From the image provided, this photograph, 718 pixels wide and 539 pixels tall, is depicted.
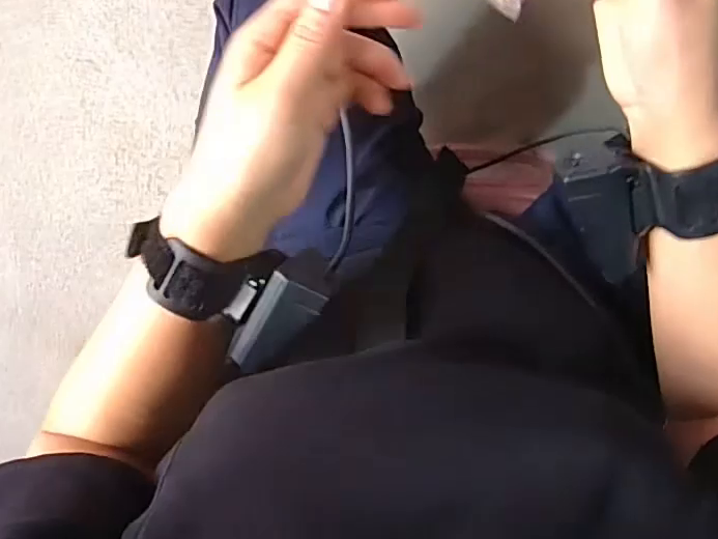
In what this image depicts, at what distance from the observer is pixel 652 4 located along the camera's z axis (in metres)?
0.224

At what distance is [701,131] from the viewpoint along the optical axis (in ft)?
0.816

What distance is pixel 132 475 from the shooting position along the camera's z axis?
28.5cm

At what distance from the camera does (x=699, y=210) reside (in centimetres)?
26.4

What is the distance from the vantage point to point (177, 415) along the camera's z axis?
0.327 metres

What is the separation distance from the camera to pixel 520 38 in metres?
0.826

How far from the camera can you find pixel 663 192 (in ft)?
0.910

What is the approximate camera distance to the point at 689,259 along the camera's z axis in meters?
0.292

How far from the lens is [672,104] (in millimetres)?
248

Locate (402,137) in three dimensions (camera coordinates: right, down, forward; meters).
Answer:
(0.039, -0.111, 0.533)

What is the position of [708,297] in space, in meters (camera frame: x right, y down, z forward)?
(0.179, 0.018, 0.290)
